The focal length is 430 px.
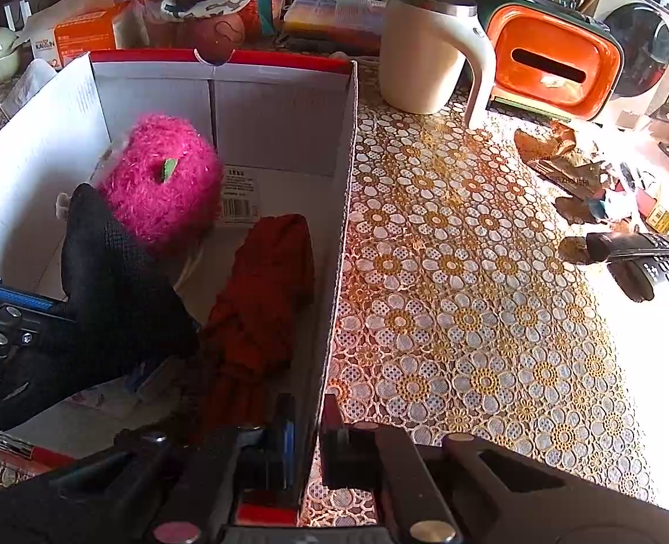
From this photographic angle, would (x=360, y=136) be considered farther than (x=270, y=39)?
No

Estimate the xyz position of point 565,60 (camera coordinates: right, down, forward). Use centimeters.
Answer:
(26.6, -24.4, 40.5)

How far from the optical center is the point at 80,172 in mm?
282

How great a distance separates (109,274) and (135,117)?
19.0 centimetres

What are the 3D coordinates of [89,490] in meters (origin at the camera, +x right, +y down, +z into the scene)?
(-0.042, 0.037, 0.059)

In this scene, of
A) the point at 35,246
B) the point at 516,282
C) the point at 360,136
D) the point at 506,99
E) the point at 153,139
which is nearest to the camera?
the point at 153,139

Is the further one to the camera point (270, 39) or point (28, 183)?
point (270, 39)

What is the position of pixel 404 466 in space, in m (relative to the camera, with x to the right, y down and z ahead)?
(0.013, 0.035, 0.074)

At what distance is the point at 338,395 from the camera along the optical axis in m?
0.239

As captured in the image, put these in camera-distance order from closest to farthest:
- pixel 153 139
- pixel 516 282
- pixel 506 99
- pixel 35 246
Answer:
pixel 153 139 → pixel 35 246 → pixel 516 282 → pixel 506 99

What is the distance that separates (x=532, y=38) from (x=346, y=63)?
0.893 ft

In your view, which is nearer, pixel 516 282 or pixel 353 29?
pixel 516 282

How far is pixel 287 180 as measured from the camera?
335 millimetres

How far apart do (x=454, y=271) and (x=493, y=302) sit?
36mm

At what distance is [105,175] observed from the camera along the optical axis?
19.7 cm

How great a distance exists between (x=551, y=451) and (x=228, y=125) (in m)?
0.317

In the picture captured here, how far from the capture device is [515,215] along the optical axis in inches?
13.97

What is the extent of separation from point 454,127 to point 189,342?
0.354 metres

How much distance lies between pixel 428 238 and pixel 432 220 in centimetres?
2.1

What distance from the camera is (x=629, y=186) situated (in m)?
0.374

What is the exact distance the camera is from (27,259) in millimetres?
235

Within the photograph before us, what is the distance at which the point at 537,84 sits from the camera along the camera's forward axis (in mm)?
439

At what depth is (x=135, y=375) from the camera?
0.704 feet
